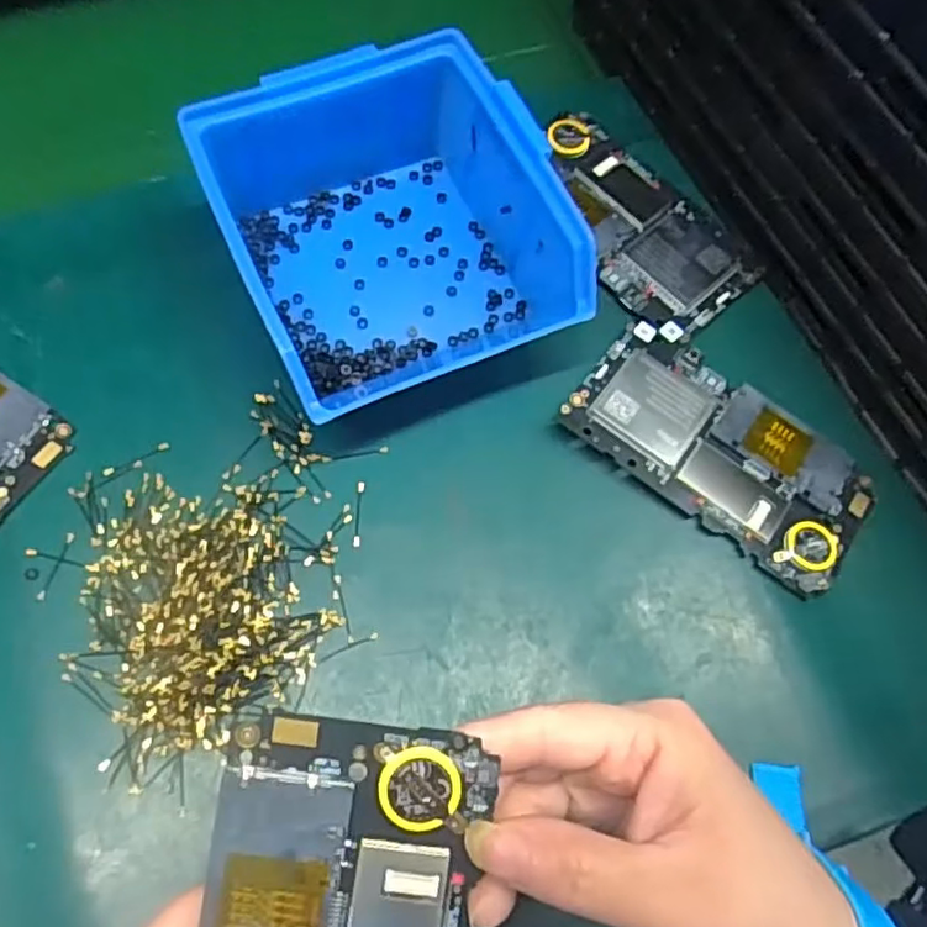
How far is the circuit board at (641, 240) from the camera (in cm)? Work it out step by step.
Edge pixels: (547, 127), (727, 308)
Real size ≈ 11.9 cm
Size in the image = √((727 − 547)² + (308 − 127)²) = 255 px
Focal length ≈ 800 px
Distance from the camera = focal length × real size / size in the image = 800 × 11.9 / 255 = 37.3 cm
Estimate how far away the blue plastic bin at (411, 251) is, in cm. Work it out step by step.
Edge pixels: (234, 265), (547, 143)
Real size ≈ 14.0 cm
Size in the image = √((547 − 234)² + (265 − 143)²) = 336 px
Distance from the camera = focal length × real size / size in the image = 800 × 14.0 / 336 = 33.3 cm
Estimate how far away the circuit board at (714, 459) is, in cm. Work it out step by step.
Edge pixels: (596, 363), (852, 545)
Real size ≈ 13.0 cm
Size in the image = √((852 − 596)² + (545 − 363)²) = 314 px
Distance from the camera = focal length × real size / size in the image = 800 × 13.0 / 314 = 33.1 cm
